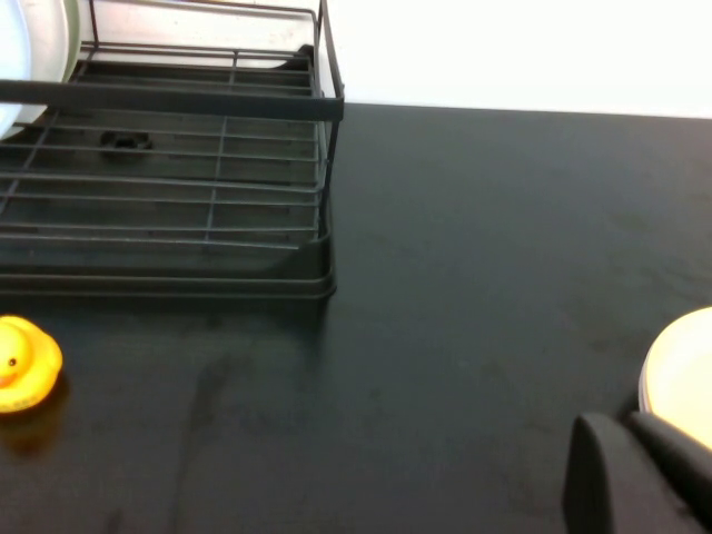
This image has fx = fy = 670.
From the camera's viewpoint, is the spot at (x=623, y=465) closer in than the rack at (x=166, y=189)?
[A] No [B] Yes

B

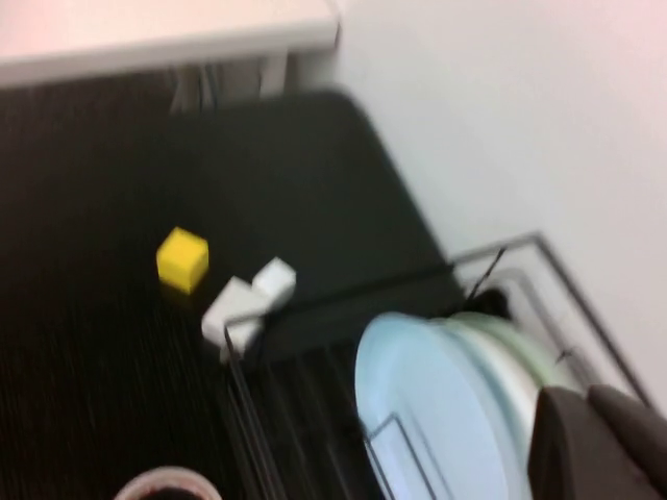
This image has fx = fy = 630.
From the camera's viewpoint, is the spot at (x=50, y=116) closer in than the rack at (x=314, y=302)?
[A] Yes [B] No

B

